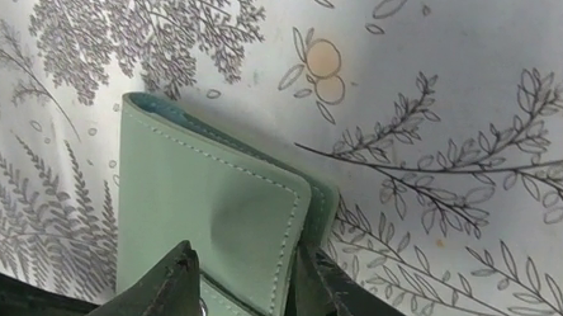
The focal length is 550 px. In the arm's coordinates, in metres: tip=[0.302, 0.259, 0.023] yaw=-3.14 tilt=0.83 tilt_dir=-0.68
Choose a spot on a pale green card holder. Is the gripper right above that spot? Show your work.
Pale green card holder: at (209, 193)
Going straight down, the gripper lands at: (261, 245)
Error right in the picture ≈ -0.019 m
Error up in the picture ≈ 0.011 m
Picture right, in the arm's axes = (cos(yaw), sin(yaw)) = (cos(-3.14), sin(-3.14)) = (-1.000, -0.002)
Picture up, in the arm's axes = (-sin(yaw), cos(yaw)) = (0.002, -1.000)
Move = error right × picture right + error up × picture up = -0.019 × (-1.000, -0.002) + 0.011 × (0.002, -1.000) = (0.019, -0.011) m
New position = tip + move = (0.302, 0.259) + (0.019, -0.011) = (0.321, 0.248) m
Length of the move = √(0.019² + (-0.011)²) = 0.022 m
Lined up (within 0.02 m)? 0.022 ≥ 0.02, so no
